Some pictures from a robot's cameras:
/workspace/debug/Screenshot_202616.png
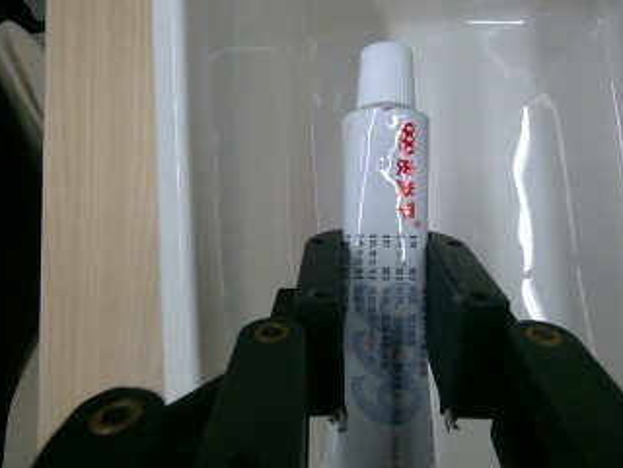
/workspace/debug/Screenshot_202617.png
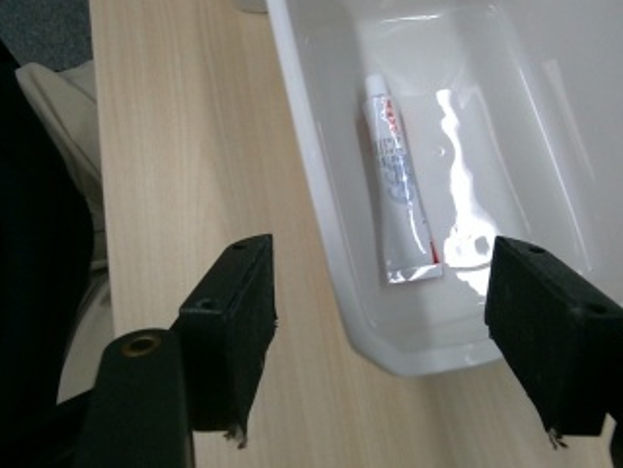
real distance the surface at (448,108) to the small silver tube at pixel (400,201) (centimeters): 8.7
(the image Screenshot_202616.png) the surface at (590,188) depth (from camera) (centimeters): 19.6
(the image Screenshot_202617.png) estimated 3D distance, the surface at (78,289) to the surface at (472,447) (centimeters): 30.0
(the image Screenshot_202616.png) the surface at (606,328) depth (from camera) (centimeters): 19.0
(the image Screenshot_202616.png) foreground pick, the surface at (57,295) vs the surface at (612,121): surface at (612,121)
